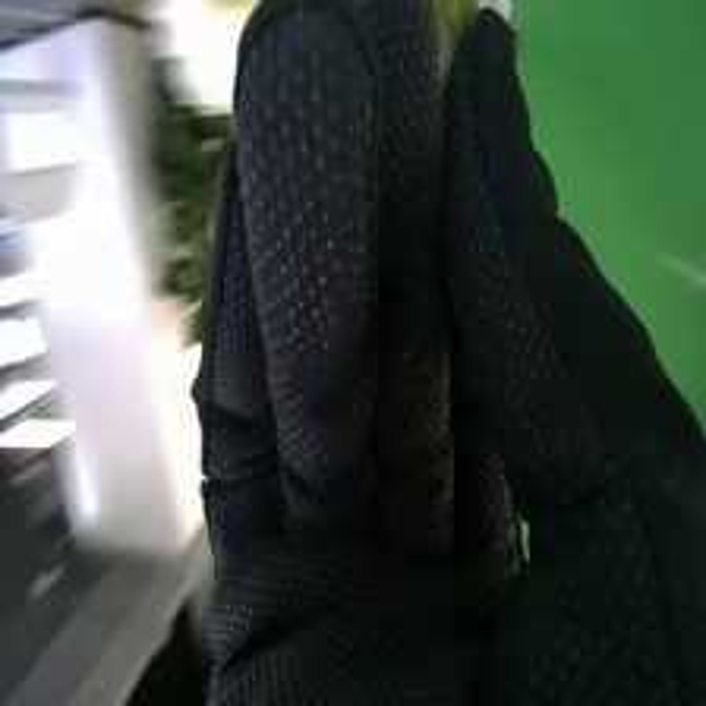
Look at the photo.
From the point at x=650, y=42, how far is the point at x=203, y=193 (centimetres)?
261 centimetres

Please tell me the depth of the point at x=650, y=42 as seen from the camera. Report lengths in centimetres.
93 centimetres

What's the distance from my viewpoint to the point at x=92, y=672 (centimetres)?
247 centimetres

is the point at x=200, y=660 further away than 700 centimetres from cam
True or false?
False

